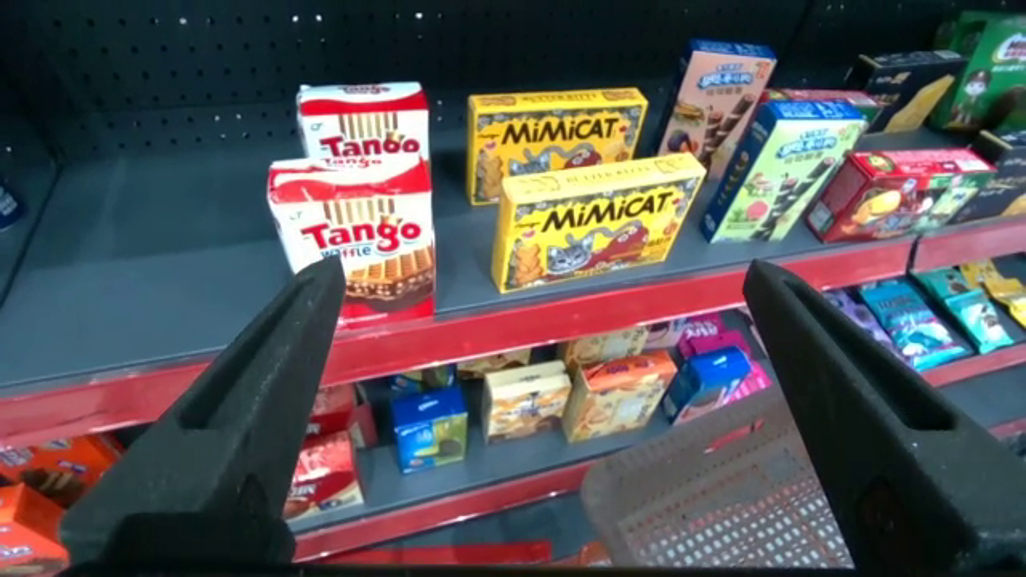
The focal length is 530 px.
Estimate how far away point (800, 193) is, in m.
0.51
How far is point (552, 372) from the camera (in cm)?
76.5
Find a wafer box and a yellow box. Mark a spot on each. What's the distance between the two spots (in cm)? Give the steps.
Wafer box: at (799, 138), depth ≈ 45.4 cm
Yellow box: at (539, 130), depth ≈ 51.3 cm
Gap across the image ≈ 22.3 cm
Depth gap = 51.3 - 45.4 = 5.9 cm
Total distance = √(gap across the image² + depth gap²) = √(22.3² + 5.9²) = 23.1 cm
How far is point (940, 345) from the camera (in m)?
1.02
